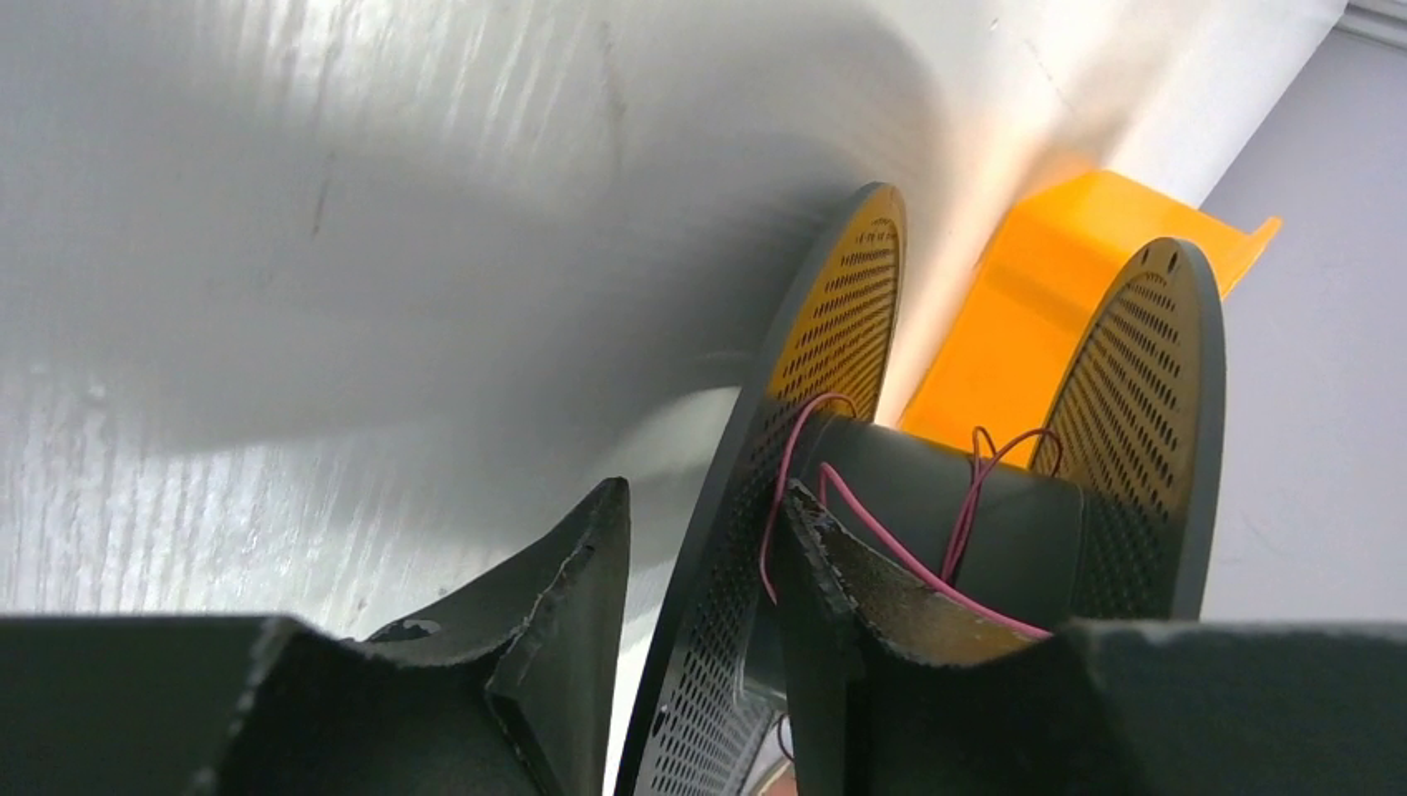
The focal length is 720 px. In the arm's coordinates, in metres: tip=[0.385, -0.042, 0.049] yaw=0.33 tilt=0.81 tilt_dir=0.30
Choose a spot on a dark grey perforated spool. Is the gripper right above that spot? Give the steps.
Dark grey perforated spool: pixel (701, 722)
Where the gripper would land: (607, 412)
Error right in the image ~ -0.027 m (as if seen from straight overhead; perspective puts the point's pixel right of the landing spot)
Error up in the image ~ -0.034 m
Image right, in the arm's axes = (cos(yaw), sin(yaw)) = (cos(0.33), sin(0.33)) = (0.946, 0.324)
Image up, in the arm's axes = (-sin(yaw), cos(yaw)) = (-0.324, 0.946)
Move = error right * image right + error up * image up = -0.027 * (0.946, 0.324) + (-0.034) * (-0.324, 0.946) = (-0.015, -0.041) m
Goal = tip + move = (0.385, -0.042) + (-0.015, -0.041) = (0.370, -0.083) m
Length of the move = sqrt((-0.015)**2 + (-0.041)**2) = 0.044 m
Lined up (within 0.02 m)? 0.044 >= 0.02, so no
